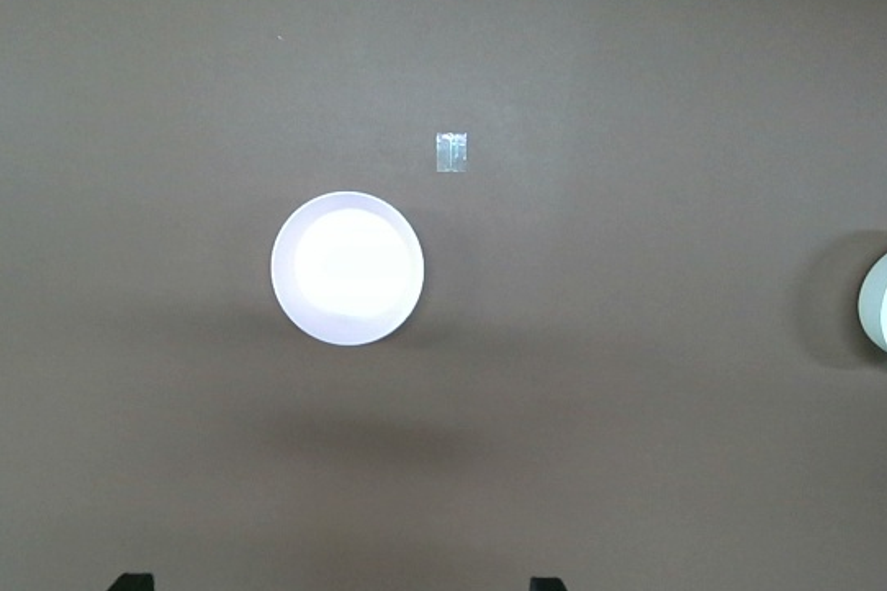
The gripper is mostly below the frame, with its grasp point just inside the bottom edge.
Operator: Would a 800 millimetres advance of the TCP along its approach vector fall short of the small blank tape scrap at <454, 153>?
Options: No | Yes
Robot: No
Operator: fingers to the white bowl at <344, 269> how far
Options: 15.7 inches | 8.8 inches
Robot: 15.7 inches
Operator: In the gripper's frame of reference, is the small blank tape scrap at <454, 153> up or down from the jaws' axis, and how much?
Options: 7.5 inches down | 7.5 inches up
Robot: 7.5 inches up
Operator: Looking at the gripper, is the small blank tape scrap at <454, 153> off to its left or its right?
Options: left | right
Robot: right
